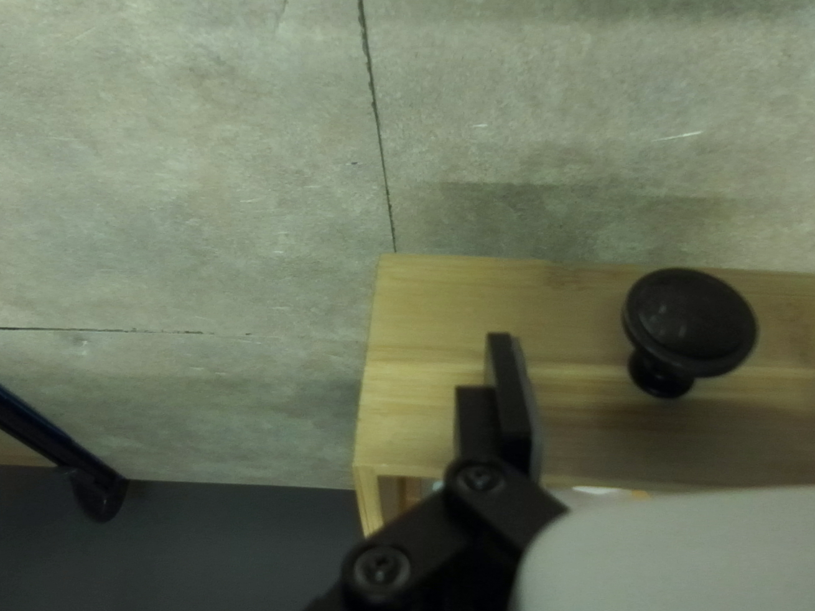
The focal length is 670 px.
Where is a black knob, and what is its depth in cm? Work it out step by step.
Pixel: (689, 322)
Opposite edges: (655, 271), (707, 376)
Span in the image = √((707 − 655)² + (376 − 271)²) = 117 px
True span ≈ 2.9 cm
Distance = focal length × true span / span in the image = 670 × 2.9 / 117 = 16.6 cm
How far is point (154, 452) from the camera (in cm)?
60.0
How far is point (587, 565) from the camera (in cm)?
7.3
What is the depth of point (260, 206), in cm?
29.3
